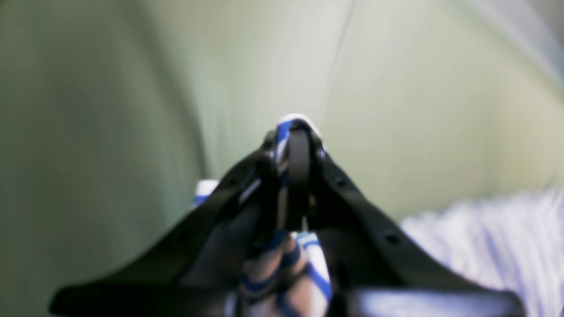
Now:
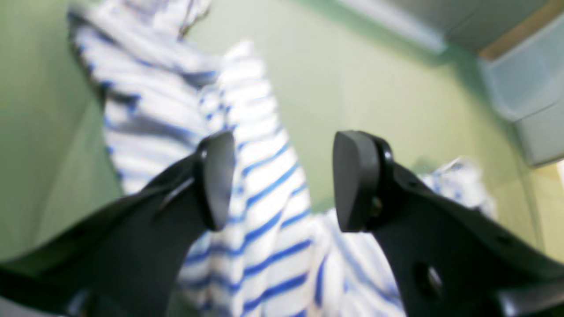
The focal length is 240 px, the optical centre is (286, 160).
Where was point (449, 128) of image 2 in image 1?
out of view
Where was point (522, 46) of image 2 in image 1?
out of view
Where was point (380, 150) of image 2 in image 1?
on the gripper
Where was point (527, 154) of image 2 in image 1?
out of view
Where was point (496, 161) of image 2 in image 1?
out of view
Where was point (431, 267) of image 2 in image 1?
on the gripper
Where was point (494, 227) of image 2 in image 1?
on the gripper
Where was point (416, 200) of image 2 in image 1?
on the gripper
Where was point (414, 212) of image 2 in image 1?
on the gripper
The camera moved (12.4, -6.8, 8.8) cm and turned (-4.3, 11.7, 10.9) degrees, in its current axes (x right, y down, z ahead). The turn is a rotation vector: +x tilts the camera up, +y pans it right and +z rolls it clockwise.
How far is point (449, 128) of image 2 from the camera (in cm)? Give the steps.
Same point in image 1: out of view, so can't triangulate
Depth by eye ≈ 36.0 cm
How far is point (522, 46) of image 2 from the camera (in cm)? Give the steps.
Same point in image 1: out of view, so can't triangulate
Depth by eye ≈ 48.3 cm
